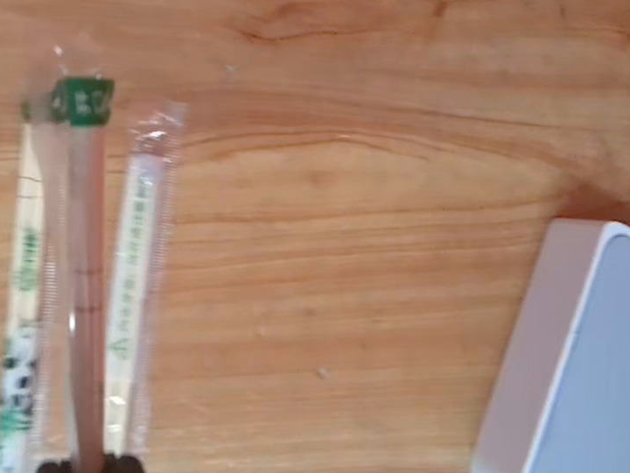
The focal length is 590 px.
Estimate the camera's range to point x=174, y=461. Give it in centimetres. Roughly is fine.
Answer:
22
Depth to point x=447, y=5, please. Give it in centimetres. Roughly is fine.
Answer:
26
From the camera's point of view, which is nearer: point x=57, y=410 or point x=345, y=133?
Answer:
point x=57, y=410
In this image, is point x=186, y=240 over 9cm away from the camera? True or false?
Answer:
True
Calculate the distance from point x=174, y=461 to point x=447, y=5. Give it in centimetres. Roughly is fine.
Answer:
19
